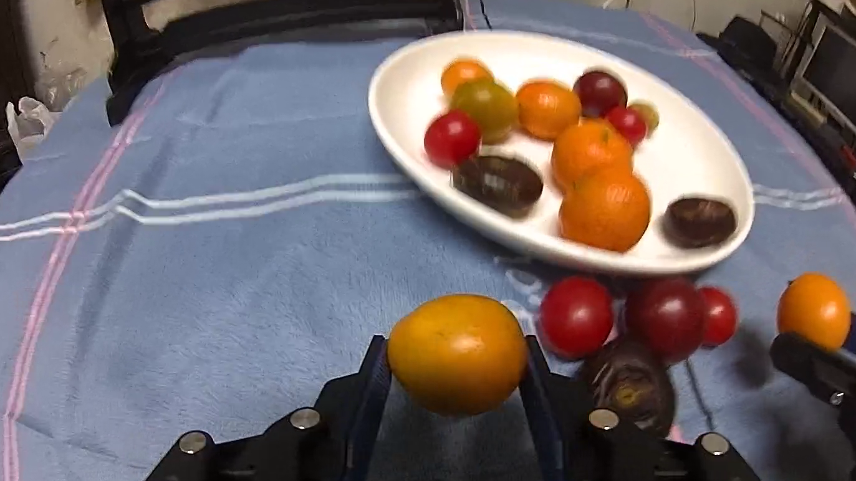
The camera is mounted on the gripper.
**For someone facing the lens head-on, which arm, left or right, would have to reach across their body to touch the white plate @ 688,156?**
right

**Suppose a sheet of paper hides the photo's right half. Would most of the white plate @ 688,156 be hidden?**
yes

